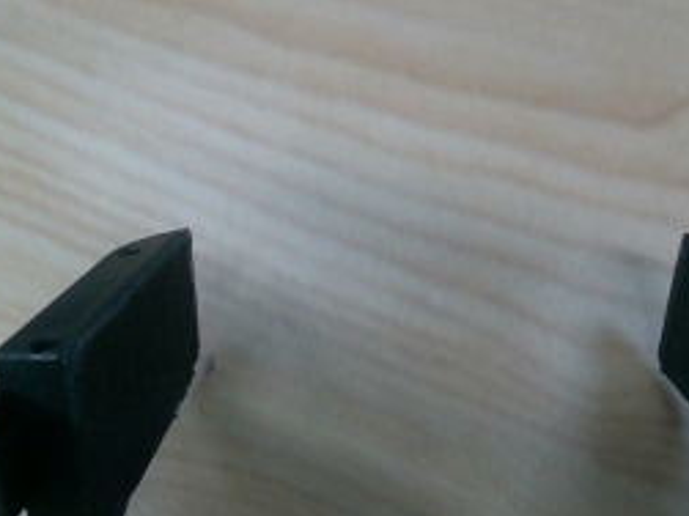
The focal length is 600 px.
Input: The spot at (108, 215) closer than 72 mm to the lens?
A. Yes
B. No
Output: B
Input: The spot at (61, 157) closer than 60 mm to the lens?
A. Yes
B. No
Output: B
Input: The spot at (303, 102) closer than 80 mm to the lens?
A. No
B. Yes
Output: A
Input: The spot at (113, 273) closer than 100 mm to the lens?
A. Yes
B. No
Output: A
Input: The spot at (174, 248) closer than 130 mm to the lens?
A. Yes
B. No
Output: A
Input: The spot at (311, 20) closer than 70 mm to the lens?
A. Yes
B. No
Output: B
